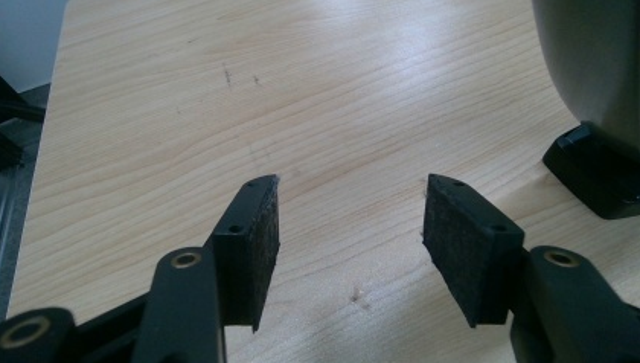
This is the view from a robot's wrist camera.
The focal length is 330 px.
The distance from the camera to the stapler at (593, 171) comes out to 156 mm.
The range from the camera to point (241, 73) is 267 mm.
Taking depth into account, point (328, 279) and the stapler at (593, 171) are 136 mm apart.
